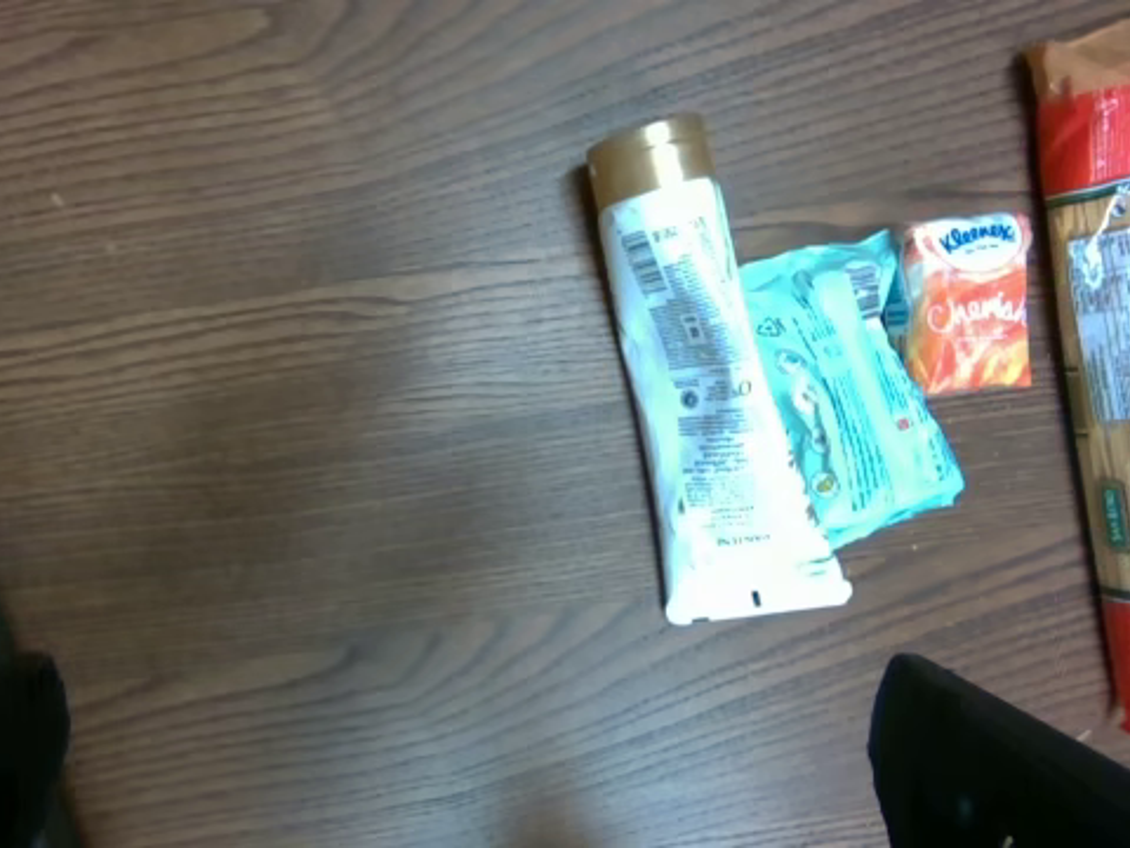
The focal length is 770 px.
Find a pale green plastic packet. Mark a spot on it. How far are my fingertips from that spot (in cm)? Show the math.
Where the fingertips would meet: at (447, 696), depth ≈ 9.5 cm
Pale green plastic packet: at (872, 455), depth ≈ 31.7 cm
Ahead = object depth − fingertip depth = 31.7 − 9.5 = 22.2 cm
Right of the fingertips ≈ 17.5 cm
Down from the fingertips ≈ -2.1 cm
Distance = √(ahead² + right² + down²) = √(22.2² + 17.5² + (-2.1)²) = 28.3 cm
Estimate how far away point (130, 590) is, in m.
0.35
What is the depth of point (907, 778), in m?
0.08
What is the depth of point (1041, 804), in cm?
6.3
